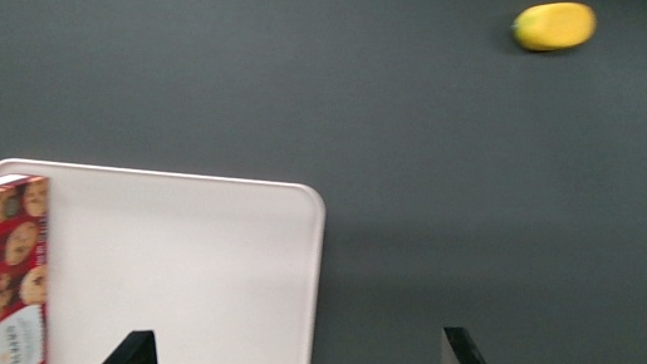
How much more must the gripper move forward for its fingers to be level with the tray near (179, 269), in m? 0.377m
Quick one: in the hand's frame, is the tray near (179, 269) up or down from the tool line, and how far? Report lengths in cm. down 11.9cm
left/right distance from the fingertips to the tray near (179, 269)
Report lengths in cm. left 15.9cm
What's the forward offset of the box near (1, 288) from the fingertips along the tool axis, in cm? 30.1cm
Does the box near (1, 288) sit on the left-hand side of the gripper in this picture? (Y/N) Y
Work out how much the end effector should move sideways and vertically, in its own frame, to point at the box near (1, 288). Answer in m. left 0.311m and down 0.110m
